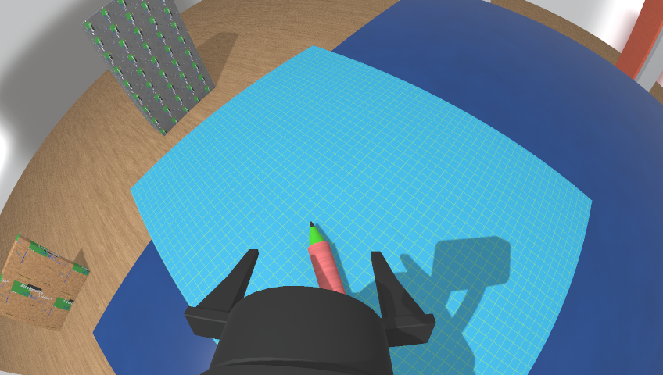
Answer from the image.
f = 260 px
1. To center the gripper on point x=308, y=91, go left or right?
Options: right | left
left
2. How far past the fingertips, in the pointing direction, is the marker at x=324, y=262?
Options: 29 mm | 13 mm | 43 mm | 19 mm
43 mm
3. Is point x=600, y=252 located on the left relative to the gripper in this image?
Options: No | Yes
No
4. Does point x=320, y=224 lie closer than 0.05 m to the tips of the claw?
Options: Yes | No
No
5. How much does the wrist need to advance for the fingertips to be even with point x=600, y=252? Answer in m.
0.014 m
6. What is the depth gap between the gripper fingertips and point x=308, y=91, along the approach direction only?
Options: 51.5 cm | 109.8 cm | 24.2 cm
24.2 cm
